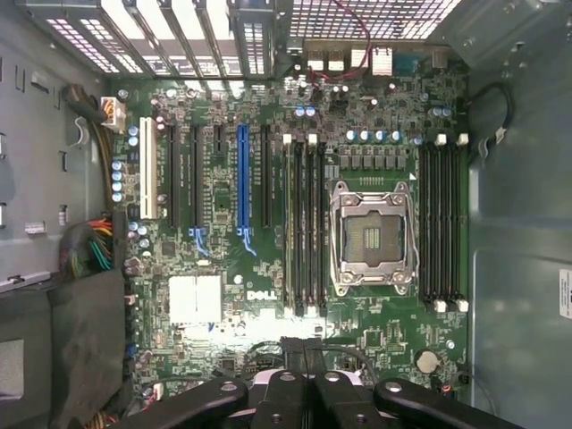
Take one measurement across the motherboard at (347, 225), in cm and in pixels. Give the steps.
Actual span: about 30.6 cm
Endpoints: (129, 227), (466, 224)
Span in the image = sqrt((466 - 129)^2 + (227 - 224)^2) = 337 px
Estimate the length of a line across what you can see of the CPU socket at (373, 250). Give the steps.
Actual span: about 8.4 cm
Endpoints: (373, 192), (374, 285)
Span in the image = sqrt((374 - 373)^2 + (285 - 192)^2) = 93 px
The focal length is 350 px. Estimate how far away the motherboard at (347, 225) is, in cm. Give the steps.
Distance from the camera = focal length * actual span / span in the image = 350 * 30.6 / 337 = 31.8 cm
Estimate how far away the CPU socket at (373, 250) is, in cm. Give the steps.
Distance from the camera = focal length * actual span / span in the image = 350 * 8.4 / 93 = 31.6 cm
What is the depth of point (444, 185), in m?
0.323
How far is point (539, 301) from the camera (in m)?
0.244
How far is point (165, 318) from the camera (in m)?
0.316
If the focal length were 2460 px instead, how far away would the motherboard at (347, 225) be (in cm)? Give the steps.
Distance from the camera = focal length * actual span / span in the image = 2460 * 30.6 / 337 = 223.4 cm
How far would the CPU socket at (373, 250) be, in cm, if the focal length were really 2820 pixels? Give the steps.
Distance from the camera = focal length * actual span / span in the image = 2820 * 8.4 / 93 = 254.7 cm
